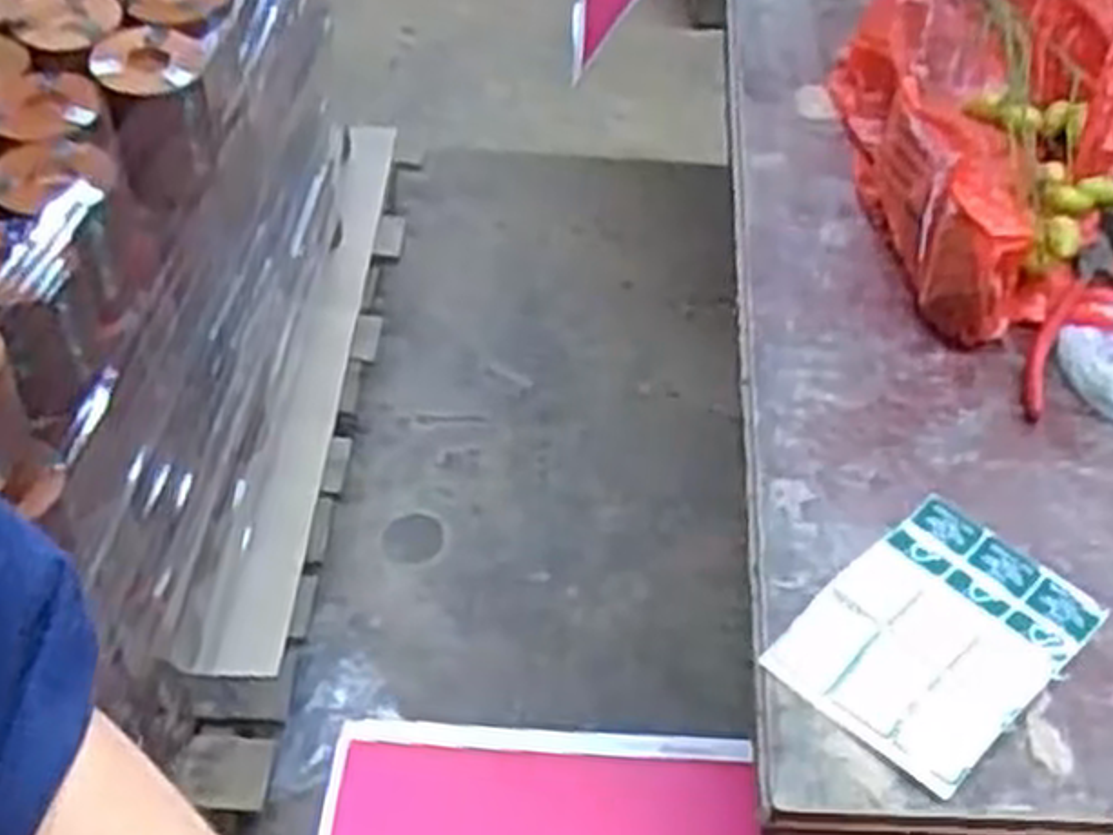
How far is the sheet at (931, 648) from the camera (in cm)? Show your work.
Endpoints: (1018, 548), (852, 737)
Physical span ≈ 11.4 cm
Span in pixels = √((1018 − 852)² + (737 − 548)²) = 252 px
Focal length ≈ 1420 px
Depth = focal length × physical span / span in pixels = 1420 × 11.4 / 252 = 64.2 cm
